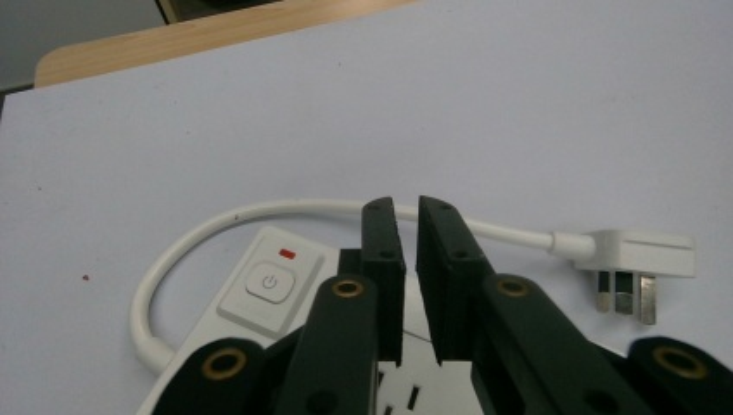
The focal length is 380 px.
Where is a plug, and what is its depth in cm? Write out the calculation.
Pixel: (631, 256)
Opposite edges: (621, 230), (621, 312)
Size in the image = 312 − 230 = 82 px
True size ≈ 3.5 cm
Depth = focal length × true size / size in the image = 380 × 3.5 / 82 = 16.2 cm
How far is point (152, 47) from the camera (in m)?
0.327
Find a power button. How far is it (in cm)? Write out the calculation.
Pixel: (270, 280)
Opposite edges: (251, 274), (289, 290)
Size in the image = √((289 − 251)² + (290 − 274)²) = 41 px
True size ≈ 1.7 cm
Depth = focal length × true size / size in the image = 380 × 1.7 / 41 = 15.8 cm
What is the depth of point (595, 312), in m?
0.168
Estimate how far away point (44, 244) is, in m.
0.188
